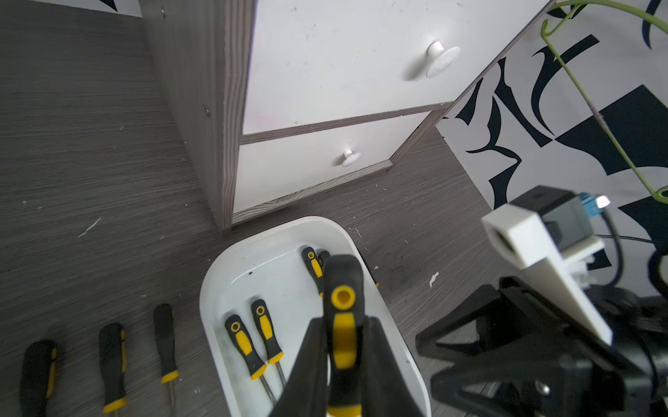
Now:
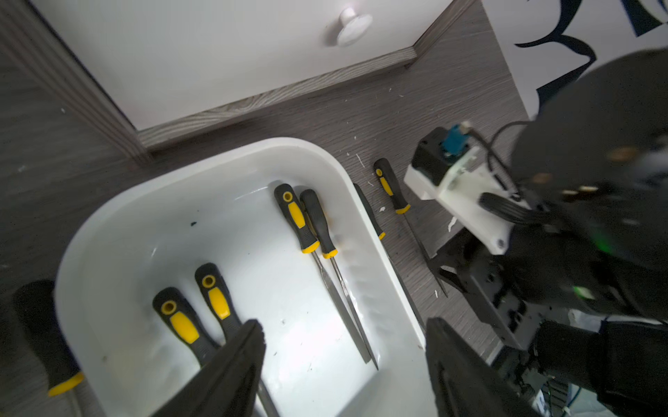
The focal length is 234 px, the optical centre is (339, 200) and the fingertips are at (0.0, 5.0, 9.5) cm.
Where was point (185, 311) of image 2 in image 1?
[244, 330]
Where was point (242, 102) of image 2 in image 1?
[285, 197]
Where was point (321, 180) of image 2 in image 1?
[333, 245]
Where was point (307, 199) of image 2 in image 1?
[323, 257]
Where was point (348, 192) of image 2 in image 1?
[353, 253]
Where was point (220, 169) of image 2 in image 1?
[271, 237]
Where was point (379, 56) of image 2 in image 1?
[367, 166]
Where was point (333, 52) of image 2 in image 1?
[339, 168]
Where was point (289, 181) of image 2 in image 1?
[312, 245]
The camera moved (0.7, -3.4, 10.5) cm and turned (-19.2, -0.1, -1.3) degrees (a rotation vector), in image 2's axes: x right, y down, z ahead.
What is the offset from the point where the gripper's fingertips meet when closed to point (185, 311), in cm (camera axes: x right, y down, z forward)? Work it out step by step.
Match in image 1: (244, 330)
Lens distortion: small
With the camera's turn undone = (244, 330) rotated by (19.2, 0.1, 1.3) degrees = (253, 239)
Parallax in y = 239 - 311 = -72 px
Pixels from centre = 239 - 200 = 39 px
Depth = (focal length * move down - pixels from centre * move ahead) / parallax = (234 * (-3.4) - 39 * 10.5) / (-72) = (-795.6 - 409.5) / (-72) = -1205.1 / (-72) = 16.7 cm
Right of the camera ≈ -11.1 cm
Down from the camera ≈ 7.5 cm
From the fingertips = (right, down, depth) - fingertips = (-11.1, 7.5, 16.7) - (0.0, 5.0, 9.5) = (-11.1, 2.5, 7.2) cm
If I closed now, would that point be between the fingertips? no
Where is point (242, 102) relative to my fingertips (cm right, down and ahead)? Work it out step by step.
Match in image 1: (285, 197)
Lens distortion: small
With the camera's turn undone = (285, 197) rotated by (19.2, 0.1, 1.3) degrees = (283, 114)
Parallax in x = 283 - 242 = 41 px
Pixels from centre = 283 - 339 = -56 px
Depth = (focal length * move right - pixels from centre * move ahead) / parallax = (234 * 0.7 - (-56) * 10.5) / 41 = (163.8 - (-588)) / 41 = 751.8 / 41 = 18.3 cm
Right of the camera ≈ -7.7 cm
Down from the camera ≈ -7.3 cm
From the fingertips = (right, down, depth) - fingertips = (-7.7, -7.3, 18.3) - (0.0, 5.0, 9.5) = (-7.7, -12.3, 8.8) cm
If I closed now, would that point be between the fingertips? no
